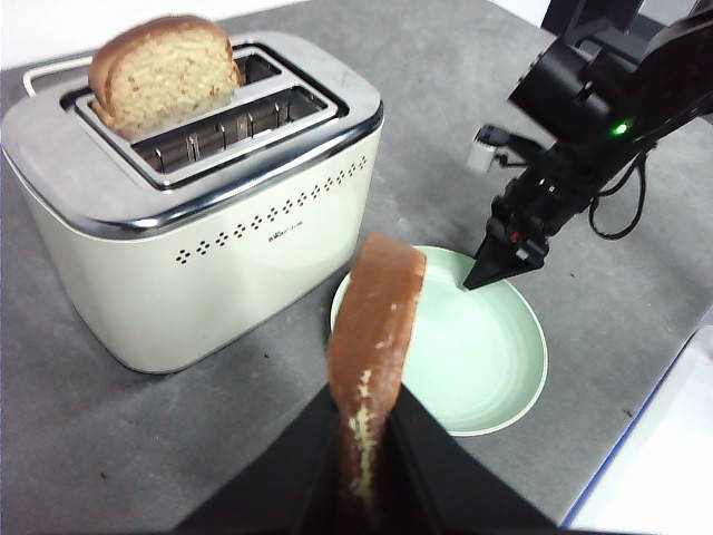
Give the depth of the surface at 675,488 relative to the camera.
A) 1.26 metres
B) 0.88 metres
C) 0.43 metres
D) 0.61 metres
C)
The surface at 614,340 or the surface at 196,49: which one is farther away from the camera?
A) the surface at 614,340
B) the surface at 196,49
A)
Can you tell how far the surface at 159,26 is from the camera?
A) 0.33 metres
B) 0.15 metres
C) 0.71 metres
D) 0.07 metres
A)
